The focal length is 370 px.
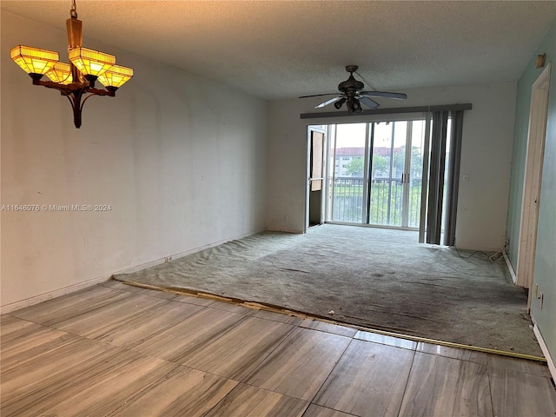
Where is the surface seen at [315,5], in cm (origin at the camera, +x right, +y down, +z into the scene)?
(28, -148, 266)

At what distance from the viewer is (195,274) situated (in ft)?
13.2

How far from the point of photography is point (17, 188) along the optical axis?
2.98 m

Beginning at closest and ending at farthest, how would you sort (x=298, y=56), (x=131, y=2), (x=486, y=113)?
(x=131, y=2) → (x=298, y=56) → (x=486, y=113)

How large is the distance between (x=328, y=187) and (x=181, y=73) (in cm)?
404

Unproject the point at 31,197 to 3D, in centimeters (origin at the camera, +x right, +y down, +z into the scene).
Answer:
(-208, -9, 308)

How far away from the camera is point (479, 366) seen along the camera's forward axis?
2225 millimetres

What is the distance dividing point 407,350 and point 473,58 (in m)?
3.20

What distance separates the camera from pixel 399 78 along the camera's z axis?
4.79 m

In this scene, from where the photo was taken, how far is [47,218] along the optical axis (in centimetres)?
321

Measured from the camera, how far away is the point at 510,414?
1.80 metres

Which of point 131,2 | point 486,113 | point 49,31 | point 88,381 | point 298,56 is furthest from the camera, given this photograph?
point 486,113

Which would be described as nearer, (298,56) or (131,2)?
(131,2)

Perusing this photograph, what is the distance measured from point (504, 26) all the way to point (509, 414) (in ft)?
9.47

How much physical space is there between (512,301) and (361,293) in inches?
50.9

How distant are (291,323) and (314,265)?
63.5 inches

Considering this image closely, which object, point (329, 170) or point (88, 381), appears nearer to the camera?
point (88, 381)

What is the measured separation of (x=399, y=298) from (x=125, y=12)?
329 cm

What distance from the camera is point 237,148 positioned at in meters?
5.77

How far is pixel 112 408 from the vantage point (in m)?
1.84

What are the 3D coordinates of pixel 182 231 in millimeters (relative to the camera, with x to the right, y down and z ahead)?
(-1245, 301, 4781)

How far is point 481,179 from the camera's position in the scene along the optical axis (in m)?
5.21

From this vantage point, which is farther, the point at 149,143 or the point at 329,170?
the point at 329,170
